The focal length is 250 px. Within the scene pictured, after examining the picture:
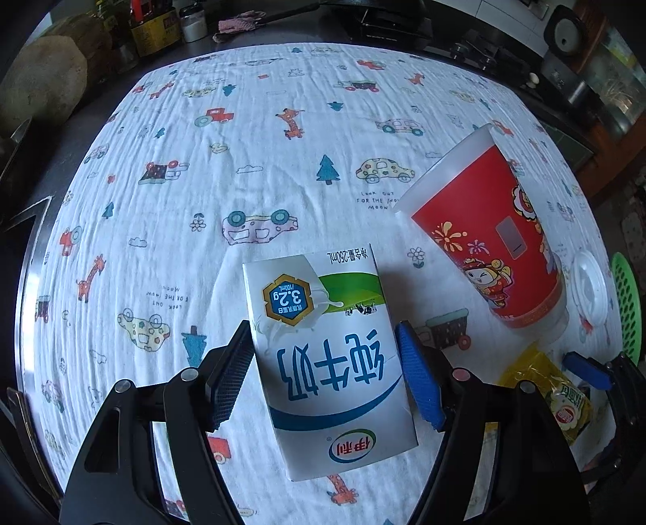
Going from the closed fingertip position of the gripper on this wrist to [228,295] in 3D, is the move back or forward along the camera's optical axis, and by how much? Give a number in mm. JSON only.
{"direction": "forward", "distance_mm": 20}

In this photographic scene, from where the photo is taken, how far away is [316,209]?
17.7 cm

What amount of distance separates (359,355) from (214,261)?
0.11 meters

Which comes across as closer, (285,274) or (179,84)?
(285,274)

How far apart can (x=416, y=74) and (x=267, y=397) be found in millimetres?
427

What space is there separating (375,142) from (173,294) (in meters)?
0.21

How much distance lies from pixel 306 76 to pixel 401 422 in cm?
35.0

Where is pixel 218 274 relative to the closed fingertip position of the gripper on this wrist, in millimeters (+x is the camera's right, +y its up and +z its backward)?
(-71, 25, -25)

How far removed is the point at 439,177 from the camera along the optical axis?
4.45 inches

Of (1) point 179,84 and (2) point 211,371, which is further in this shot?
(1) point 179,84

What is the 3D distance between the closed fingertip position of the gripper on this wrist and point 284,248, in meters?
0.06

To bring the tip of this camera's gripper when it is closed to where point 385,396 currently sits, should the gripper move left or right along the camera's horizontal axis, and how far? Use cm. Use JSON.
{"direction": "right", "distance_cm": 2.7}

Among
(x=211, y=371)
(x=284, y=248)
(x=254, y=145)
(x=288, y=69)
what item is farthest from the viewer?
(x=288, y=69)

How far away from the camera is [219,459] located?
10.9 centimetres

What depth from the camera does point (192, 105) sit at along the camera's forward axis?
226 millimetres

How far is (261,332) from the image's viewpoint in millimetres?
102

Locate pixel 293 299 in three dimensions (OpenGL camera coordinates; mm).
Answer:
(-14, -17, -109)

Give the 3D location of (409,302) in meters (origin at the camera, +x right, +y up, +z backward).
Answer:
(0.055, -0.028, -0.156)

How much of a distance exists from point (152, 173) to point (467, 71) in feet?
1.86

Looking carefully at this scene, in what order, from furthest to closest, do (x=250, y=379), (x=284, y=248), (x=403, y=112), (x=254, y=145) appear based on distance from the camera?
1. (x=403, y=112)
2. (x=254, y=145)
3. (x=284, y=248)
4. (x=250, y=379)

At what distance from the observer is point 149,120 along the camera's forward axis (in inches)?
8.58

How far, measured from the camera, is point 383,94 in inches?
9.67

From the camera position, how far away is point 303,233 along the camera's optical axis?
170 millimetres

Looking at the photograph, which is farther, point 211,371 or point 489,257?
point 489,257

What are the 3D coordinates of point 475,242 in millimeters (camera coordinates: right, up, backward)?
(82, 10, -118)

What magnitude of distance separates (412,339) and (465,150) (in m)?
0.10

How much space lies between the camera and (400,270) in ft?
0.54
